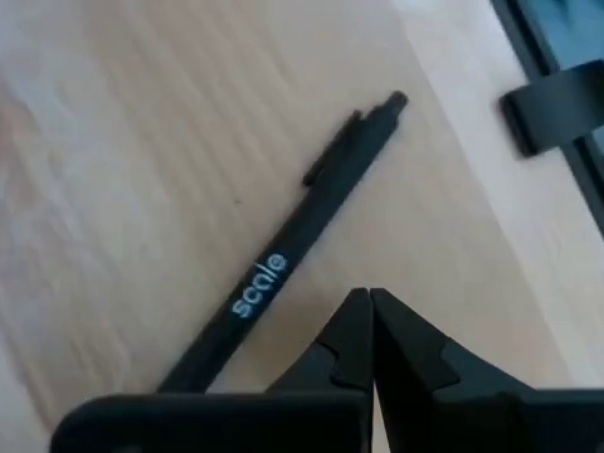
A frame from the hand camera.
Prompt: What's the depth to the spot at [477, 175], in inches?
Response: 5 inches

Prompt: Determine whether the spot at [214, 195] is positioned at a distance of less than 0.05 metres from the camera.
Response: no

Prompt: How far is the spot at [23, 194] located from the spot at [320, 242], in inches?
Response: 3 inches

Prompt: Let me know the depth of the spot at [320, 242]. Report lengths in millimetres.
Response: 113 millimetres

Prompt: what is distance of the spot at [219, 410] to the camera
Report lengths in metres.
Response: 0.04 metres

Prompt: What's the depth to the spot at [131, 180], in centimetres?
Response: 10 centimetres

